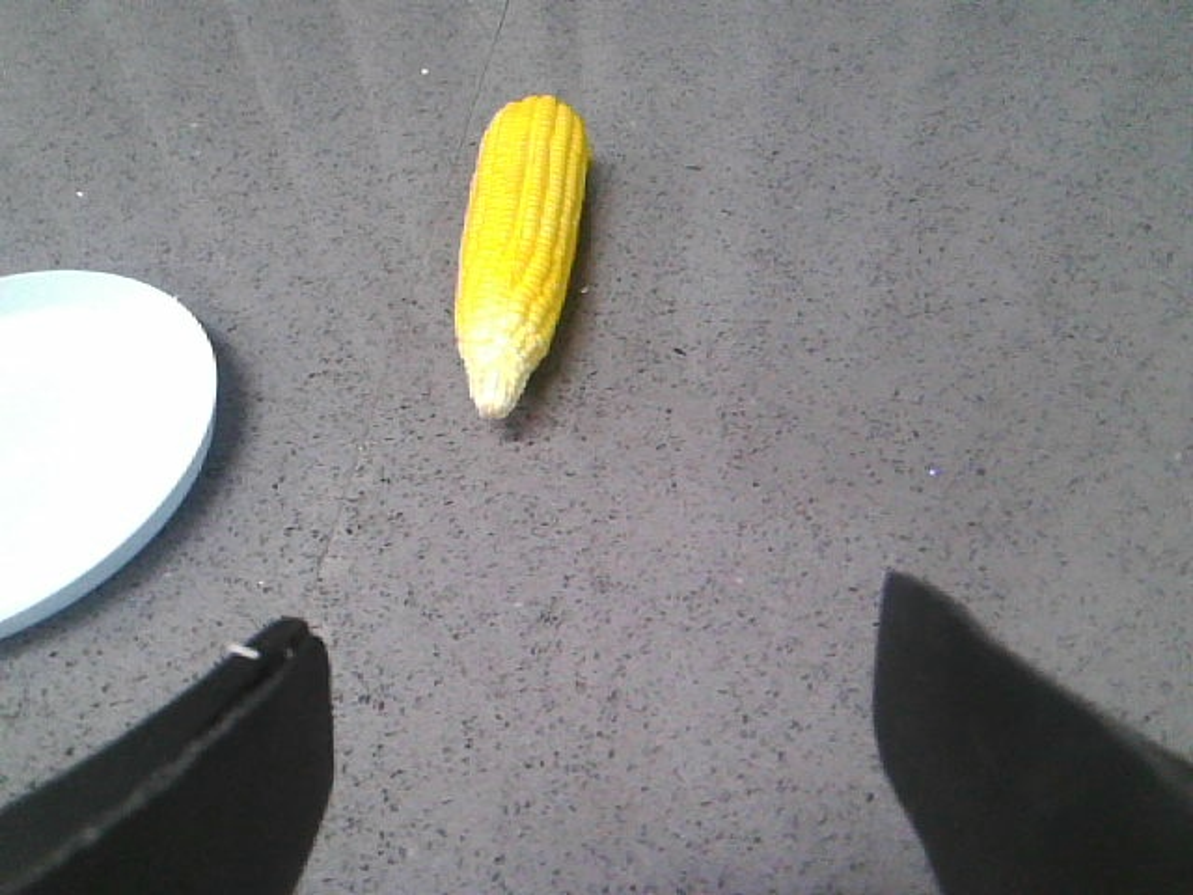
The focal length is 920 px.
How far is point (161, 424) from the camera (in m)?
0.369
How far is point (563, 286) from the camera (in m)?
0.382
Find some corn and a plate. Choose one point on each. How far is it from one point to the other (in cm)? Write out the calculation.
Corn: pixel (532, 159), depth: about 40.5 cm
Plate: pixel (105, 362), depth: about 39.3 cm
Difference across the image: about 20.2 cm
Depth difference = 40.5 - 39.3 = 1.2 cm
Straight-line distance = sqrt(difference across the image^2 + depth difference^2) = sqrt(20.2^2 + 1.2^2) = 20.2 cm
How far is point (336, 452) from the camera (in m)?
0.362
